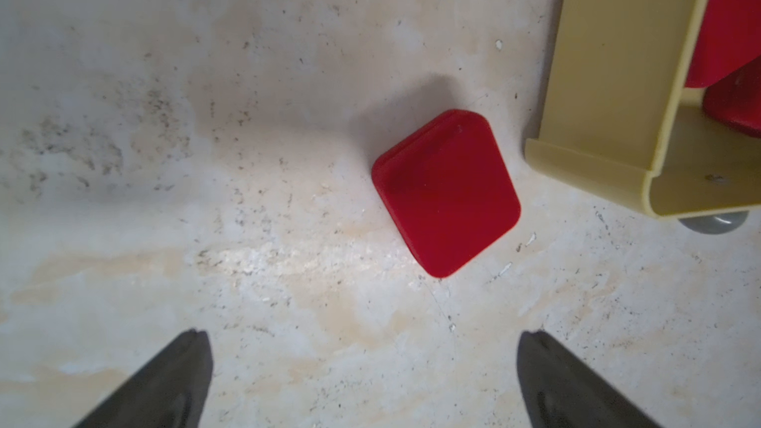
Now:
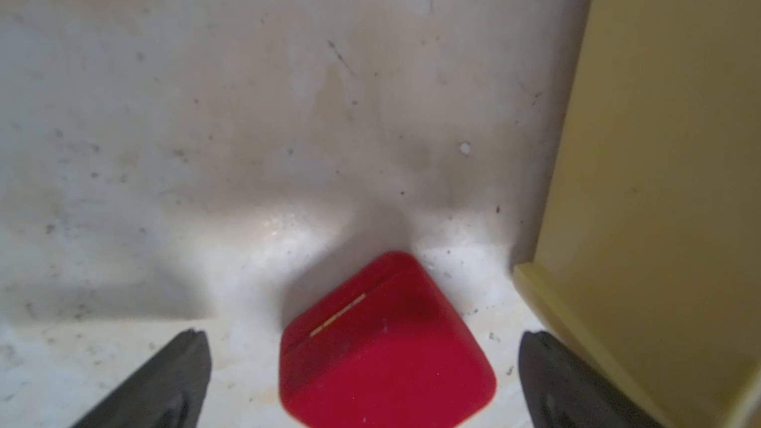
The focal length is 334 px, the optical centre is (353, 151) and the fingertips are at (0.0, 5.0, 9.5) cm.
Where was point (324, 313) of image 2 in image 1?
[406, 145]
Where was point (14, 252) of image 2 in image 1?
[218, 57]
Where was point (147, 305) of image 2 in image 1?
[287, 123]
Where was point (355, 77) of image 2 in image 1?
out of view
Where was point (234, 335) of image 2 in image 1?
[337, 165]
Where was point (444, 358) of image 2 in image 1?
[491, 173]
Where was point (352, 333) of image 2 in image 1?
[432, 146]
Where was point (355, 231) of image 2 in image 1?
[429, 92]
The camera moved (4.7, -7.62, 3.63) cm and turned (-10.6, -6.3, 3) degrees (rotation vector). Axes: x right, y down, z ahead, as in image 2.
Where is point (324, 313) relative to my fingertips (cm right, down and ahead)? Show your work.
Match in image 1: (406, 145)
Lens distortion: small
With the camera's turn undone = (406, 145) rotated by (10.6, 6.3, -3) degrees = (444, 77)
Parallax in y = 77 - 313 = -236 px
Pixels from centre = 77 - 151 = -74 px
Depth = (focal length * move down - pixels from centre * move ahead) / parallax = (334 * (-7.62) - (-74) * 3.63) / (-236) = (-2545.08 - (-268.62)) / (-236) = -2276.46 / (-236) = 9.6 cm
Right of the camera ~ -0.8 cm
Down from the camera ~ 4.4 cm
From the fingertips = (right, down, depth) - fingertips = (-0.8, 4.4, 9.6) - (0.0, 5.0, 9.5) = (-0.8, -0.6, 0.1) cm
Between the fingers? yes
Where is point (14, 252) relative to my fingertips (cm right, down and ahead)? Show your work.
Match in image 1: (218, 57)
Lens distortion: small
With the camera's turn undone = (218, 57) rotated by (10.6, 6.3, -3) degrees = (245, -2)
Parallax in y = -2 - 252 = -254 px
Pixels from centre = -2 - 151 = -153 px
Depth = (focal length * move down - pixels from centre * move ahead) / parallax = (334 * (-7.62) - (-153) * 3.63) / (-254) = (-2545.08 - (-555.39)) / (-254) = -1989.69 / (-254) = 7.8 cm
Right of the camera ~ -8.0 cm
Down from the camera ~ 2.2 cm
From the fingertips = (right, down, depth) - fingertips = (-8.0, 2.2, 7.8) - (0.0, 5.0, 9.5) = (-8.0, -2.8, -1.7) cm
Between the fingers? no
